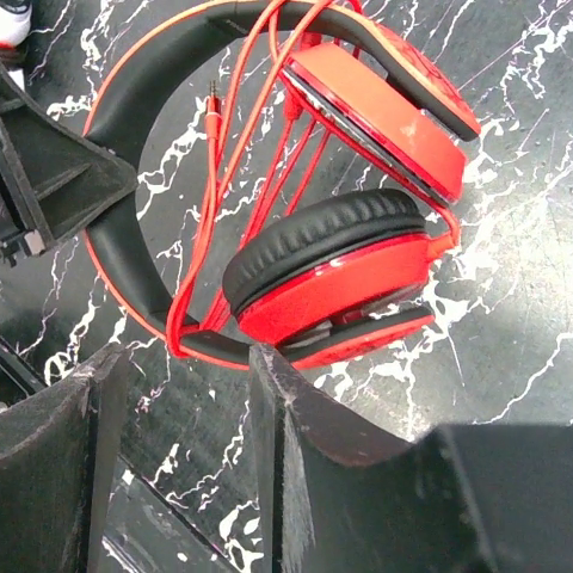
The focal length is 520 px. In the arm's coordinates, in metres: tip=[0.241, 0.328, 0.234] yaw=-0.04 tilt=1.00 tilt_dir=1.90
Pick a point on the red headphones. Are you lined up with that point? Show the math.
Red headphones: at (336, 263)
Spot straight below the gripper: (357, 326)
Error right in the image ≈ 0.030 m (measured parallel to the ground, though from here the point appears left of the landing spot)
Error up in the image ≈ 0.028 m
Image right, in the arm's axes = (cos(yaw), sin(yaw)) = (cos(-0.04), sin(-0.04)) = (0.999, -0.040)
Image up, in the arm's axes = (-sin(yaw), cos(yaw)) = (0.040, 0.999)
Move = error right × image right + error up × image up = 0.030 × (0.999, -0.040) + 0.028 × (0.040, 0.999) = (0.031, 0.027) m
New position = tip + move = (0.241, 0.328) + (0.031, 0.027) = (0.272, 0.355) m
Distance to move = √(0.031² + 0.027²) = 0.041 m
Lined up (within 0.02 m)? 0.041 ≥ 0.02, so no
